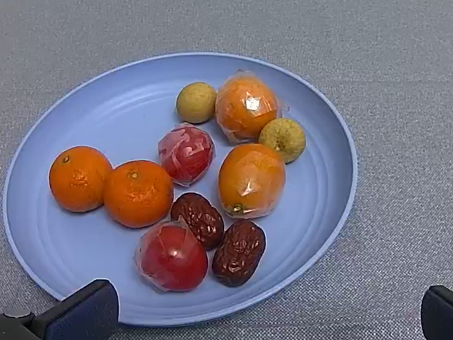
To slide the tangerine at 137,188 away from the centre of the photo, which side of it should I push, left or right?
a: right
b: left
a
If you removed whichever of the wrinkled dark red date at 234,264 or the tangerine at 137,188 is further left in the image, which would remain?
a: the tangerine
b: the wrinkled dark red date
b
